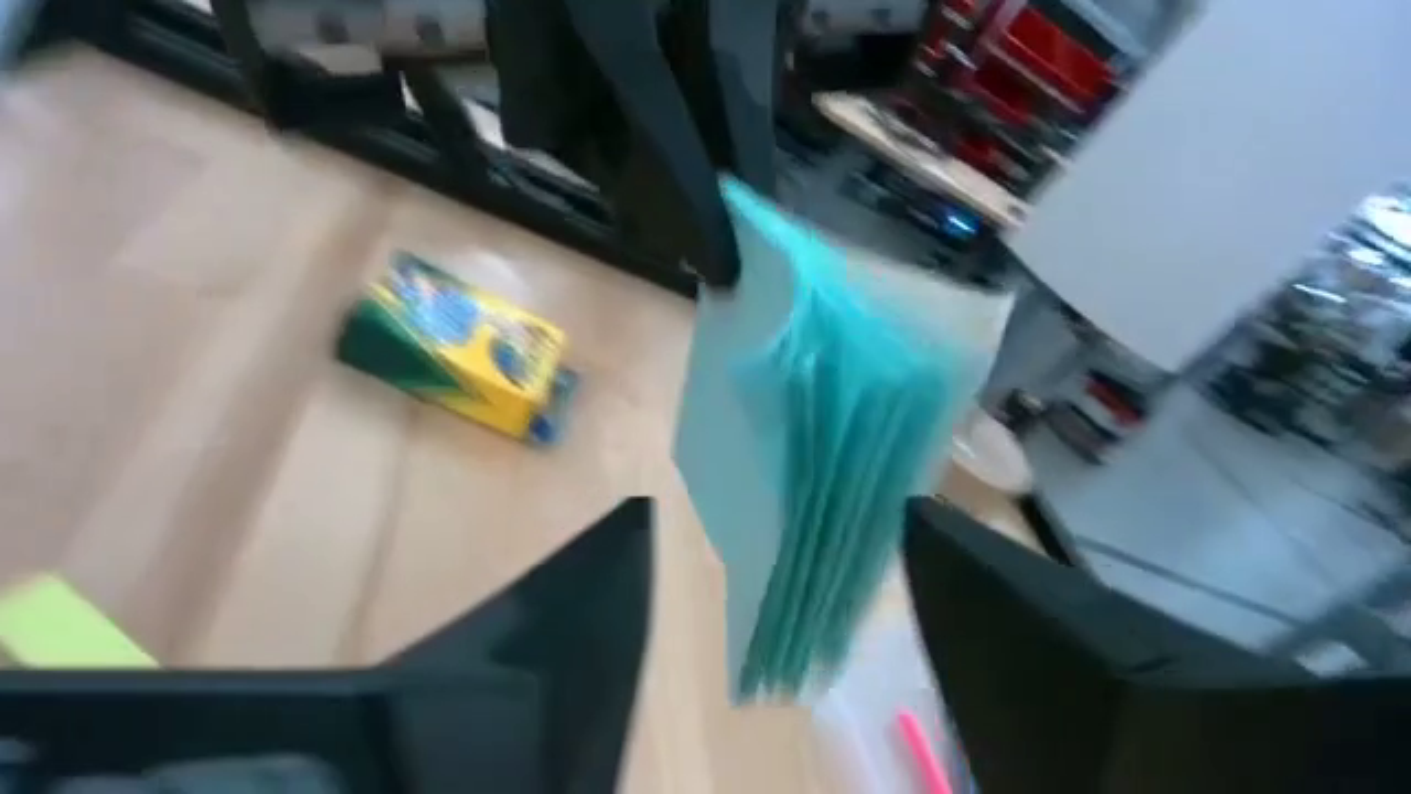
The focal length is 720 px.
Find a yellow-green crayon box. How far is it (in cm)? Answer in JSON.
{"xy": [437, 338], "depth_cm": 34.1}
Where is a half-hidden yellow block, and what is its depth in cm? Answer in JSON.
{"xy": [56, 629], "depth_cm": 20.6}
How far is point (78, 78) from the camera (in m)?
0.383
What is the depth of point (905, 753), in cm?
34.2
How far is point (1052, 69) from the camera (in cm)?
372.8
